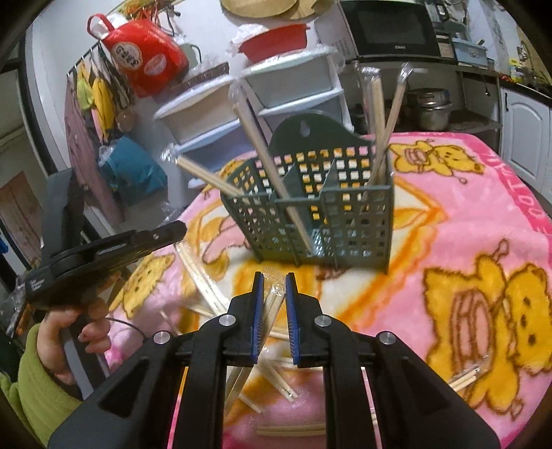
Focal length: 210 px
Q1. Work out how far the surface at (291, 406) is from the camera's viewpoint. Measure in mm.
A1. Approx. 132 millimetres

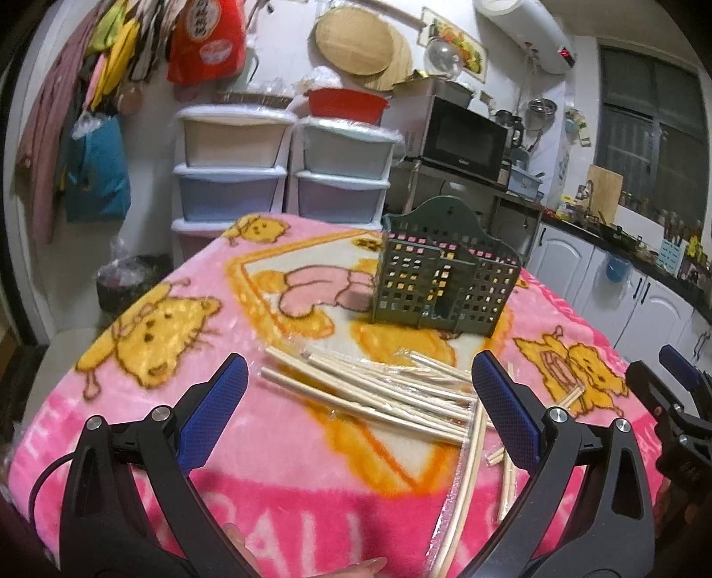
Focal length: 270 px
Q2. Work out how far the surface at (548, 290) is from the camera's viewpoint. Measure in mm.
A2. Approx. 567 millimetres

